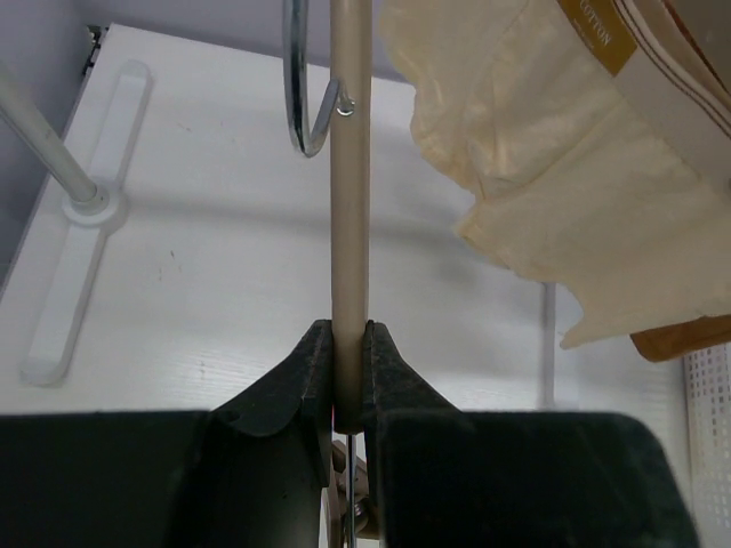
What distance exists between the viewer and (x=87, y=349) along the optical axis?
17.41 inches

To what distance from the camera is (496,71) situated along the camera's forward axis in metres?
0.309

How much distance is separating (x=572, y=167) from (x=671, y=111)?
0.252ft

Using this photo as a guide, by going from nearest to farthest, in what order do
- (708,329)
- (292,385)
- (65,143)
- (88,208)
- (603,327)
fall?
(292,385) → (708,329) → (603,327) → (88,208) → (65,143)

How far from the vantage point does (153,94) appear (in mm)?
541

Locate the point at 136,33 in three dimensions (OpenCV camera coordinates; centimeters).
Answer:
(-29.6, -31.5, 56.3)

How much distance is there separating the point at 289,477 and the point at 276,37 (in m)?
0.612

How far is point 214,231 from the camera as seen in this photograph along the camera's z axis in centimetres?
50.0

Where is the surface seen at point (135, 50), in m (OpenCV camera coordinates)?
(-0.293, -0.289, 0.556)

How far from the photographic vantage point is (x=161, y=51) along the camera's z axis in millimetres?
561

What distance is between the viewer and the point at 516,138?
31.5 centimetres

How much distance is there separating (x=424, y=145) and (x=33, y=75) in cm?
43.6

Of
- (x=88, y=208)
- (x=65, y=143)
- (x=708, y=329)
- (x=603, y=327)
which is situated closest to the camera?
(x=708, y=329)

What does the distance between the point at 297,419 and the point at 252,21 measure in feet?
1.961

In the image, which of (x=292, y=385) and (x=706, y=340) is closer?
(x=292, y=385)

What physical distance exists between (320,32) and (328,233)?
0.255 meters

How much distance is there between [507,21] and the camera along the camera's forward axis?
28.5 centimetres

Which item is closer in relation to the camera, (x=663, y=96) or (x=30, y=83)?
(x=663, y=96)

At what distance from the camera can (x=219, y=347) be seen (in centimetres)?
46.2

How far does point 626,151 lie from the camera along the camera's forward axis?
0.251 m

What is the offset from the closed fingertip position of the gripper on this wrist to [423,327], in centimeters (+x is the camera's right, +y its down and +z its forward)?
(6.7, 3.6, 35.3)

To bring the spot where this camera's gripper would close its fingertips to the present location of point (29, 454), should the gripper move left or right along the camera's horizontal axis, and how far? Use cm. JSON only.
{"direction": "left", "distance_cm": 1.9}

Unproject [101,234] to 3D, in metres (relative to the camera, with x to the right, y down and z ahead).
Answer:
(-0.281, -0.048, 0.465)

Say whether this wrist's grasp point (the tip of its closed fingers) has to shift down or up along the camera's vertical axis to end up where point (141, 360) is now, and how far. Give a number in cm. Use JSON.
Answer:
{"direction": "down", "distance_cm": 6.4}

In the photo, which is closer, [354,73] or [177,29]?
[354,73]

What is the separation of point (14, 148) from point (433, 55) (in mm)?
444

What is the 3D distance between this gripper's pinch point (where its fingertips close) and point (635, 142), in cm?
20.2
